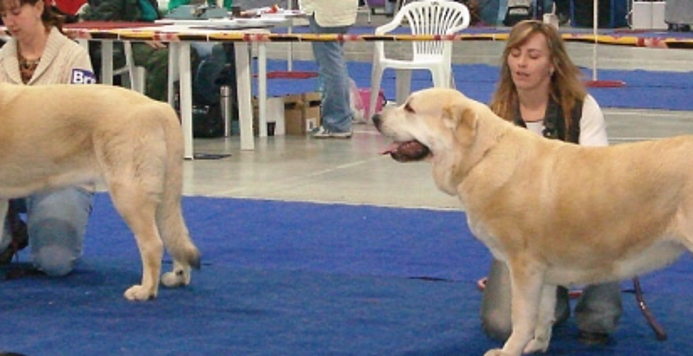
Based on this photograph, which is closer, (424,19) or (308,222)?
(308,222)

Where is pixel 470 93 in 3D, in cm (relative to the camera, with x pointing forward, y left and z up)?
(1266, -101, 69)

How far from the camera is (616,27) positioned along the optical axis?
19241mm

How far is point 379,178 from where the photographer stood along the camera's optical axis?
871 cm

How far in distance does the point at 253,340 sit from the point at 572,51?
11.5 metres

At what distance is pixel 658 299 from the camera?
569cm

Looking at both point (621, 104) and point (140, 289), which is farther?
point (621, 104)

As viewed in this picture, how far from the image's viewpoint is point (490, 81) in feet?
44.5

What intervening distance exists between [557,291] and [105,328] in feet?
5.09

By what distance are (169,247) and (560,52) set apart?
5.65 feet

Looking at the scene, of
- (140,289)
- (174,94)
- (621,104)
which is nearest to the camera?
(140,289)

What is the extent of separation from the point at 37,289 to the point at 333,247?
4.46ft

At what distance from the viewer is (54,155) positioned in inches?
230

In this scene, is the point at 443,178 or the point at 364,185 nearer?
the point at 443,178

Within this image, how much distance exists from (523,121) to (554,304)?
627 millimetres

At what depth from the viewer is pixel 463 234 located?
703 cm

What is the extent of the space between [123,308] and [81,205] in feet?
2.59

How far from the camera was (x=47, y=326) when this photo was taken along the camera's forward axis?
5.38 m

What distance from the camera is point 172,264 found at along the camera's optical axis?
6.43 metres

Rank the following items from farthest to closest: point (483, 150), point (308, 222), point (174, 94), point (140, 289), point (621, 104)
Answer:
point (621, 104) > point (174, 94) > point (308, 222) > point (140, 289) > point (483, 150)

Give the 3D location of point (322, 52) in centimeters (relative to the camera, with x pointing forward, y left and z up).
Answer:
(1019, 16, 82)

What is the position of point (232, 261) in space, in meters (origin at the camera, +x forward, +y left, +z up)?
(6.46, 0.47, -0.35)

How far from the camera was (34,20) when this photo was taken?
626 centimetres
